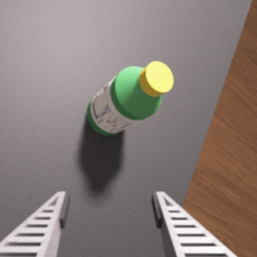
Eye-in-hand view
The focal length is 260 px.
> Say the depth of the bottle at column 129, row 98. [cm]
25.9
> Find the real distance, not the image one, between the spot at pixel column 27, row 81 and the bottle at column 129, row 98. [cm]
13.5
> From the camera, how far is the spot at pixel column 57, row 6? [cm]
35.4
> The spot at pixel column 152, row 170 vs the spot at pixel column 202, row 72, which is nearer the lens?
spot at pixel column 152, row 170
